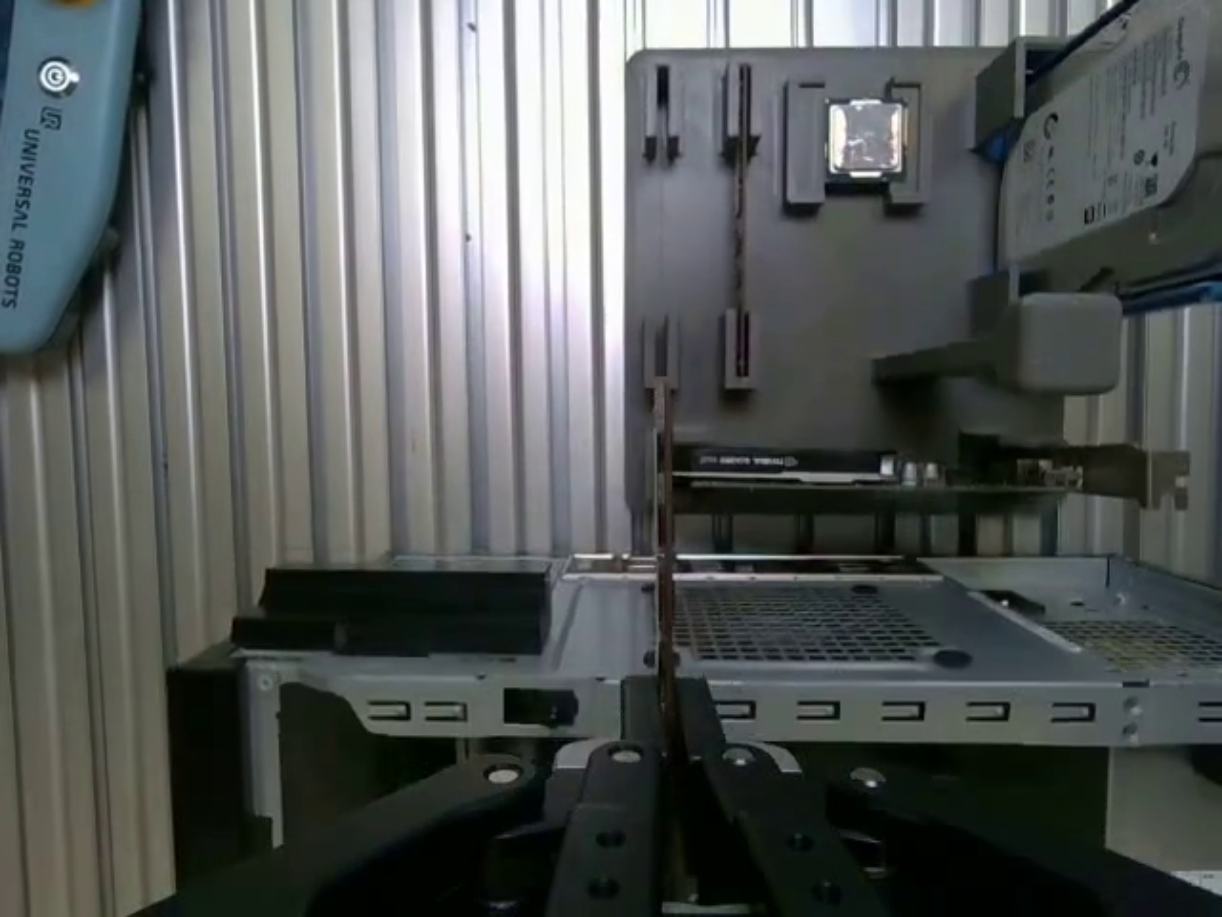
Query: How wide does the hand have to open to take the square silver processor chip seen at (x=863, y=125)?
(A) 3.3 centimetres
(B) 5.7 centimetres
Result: A
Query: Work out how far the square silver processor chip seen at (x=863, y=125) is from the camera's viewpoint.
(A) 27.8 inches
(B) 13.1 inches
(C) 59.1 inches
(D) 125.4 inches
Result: B
